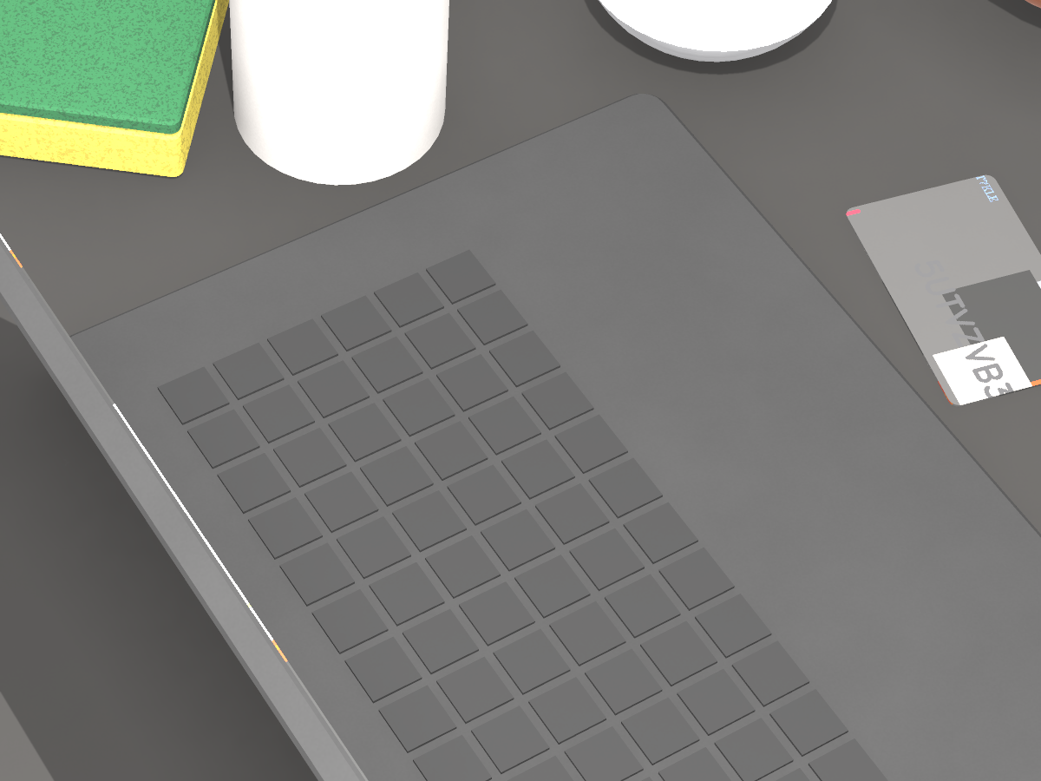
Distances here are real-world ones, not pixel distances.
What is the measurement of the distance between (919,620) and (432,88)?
241 mm

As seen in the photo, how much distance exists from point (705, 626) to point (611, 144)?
190 mm

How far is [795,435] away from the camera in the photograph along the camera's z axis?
92.1 cm

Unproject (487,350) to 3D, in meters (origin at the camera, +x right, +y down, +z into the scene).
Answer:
(-0.010, -0.012, 0.936)

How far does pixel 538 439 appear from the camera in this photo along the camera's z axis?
0.916 metres

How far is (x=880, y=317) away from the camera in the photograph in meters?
0.968

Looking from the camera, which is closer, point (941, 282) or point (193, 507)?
point (193, 507)

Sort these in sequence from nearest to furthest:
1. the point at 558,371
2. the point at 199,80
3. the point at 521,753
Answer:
the point at 521,753 → the point at 558,371 → the point at 199,80

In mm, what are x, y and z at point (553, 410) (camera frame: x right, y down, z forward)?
(10, 6, 922)

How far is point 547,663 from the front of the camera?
86.5cm

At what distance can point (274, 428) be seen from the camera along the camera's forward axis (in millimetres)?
913

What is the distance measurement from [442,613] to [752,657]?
3.54 inches

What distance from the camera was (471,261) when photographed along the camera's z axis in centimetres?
95.7

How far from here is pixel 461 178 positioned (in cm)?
98.0

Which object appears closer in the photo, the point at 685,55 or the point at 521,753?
the point at 521,753

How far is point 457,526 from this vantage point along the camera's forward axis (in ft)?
2.932

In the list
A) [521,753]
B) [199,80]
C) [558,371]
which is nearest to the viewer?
[521,753]

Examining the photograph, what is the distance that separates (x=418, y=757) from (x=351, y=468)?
0.103 metres

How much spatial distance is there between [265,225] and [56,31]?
95mm

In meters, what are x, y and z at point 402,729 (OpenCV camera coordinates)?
(-0.033, 0.095, 0.850)

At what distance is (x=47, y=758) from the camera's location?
85.4 centimetres

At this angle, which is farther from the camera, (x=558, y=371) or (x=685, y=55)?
(x=685, y=55)

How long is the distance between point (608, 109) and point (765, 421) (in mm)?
136
